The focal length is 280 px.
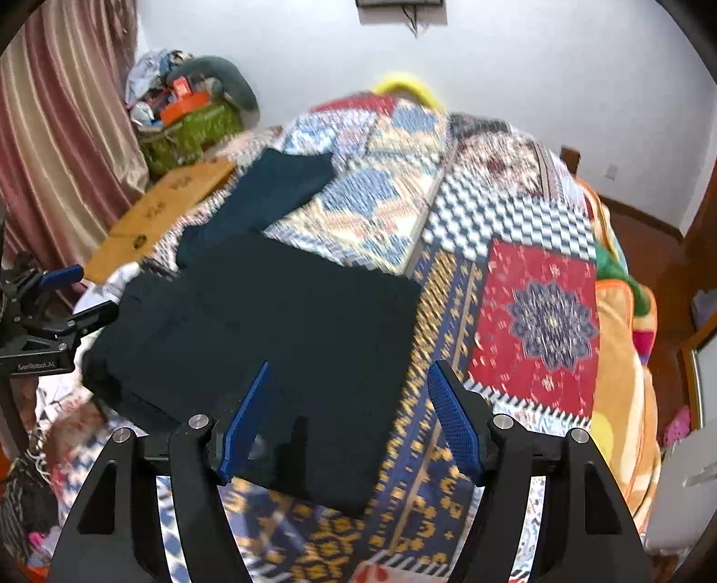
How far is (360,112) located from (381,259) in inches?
20.03

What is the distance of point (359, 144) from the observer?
574 millimetres

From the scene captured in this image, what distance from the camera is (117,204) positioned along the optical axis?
1142mm

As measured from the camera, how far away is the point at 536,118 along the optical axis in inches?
41.56

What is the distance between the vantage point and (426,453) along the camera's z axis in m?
0.174

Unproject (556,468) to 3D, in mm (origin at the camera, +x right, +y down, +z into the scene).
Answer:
(60, 53, 57)

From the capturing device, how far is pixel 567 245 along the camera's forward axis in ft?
1.016

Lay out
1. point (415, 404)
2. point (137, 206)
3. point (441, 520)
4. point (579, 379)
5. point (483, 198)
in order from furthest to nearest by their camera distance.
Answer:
point (137, 206) > point (483, 198) > point (579, 379) > point (415, 404) > point (441, 520)

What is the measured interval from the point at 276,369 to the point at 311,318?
5.4 cm

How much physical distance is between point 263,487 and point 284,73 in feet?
5.725

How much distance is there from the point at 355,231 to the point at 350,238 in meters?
0.018

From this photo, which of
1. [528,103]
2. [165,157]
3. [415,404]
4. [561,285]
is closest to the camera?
[415,404]

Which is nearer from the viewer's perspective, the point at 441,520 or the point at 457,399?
the point at 457,399

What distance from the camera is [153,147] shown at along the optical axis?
3.958ft

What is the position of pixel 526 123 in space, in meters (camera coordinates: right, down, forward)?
(0.889, -0.883, 1.099)

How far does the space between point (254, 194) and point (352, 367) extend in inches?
16.87

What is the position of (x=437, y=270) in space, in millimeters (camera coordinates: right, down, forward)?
(93, -25, 323)

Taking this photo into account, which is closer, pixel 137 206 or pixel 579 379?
pixel 579 379

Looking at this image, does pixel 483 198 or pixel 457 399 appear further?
pixel 483 198

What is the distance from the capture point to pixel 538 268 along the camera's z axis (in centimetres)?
31.0

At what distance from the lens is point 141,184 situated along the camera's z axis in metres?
1.249

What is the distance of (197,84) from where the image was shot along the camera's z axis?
3.498 ft

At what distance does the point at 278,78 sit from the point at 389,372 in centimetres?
169.7
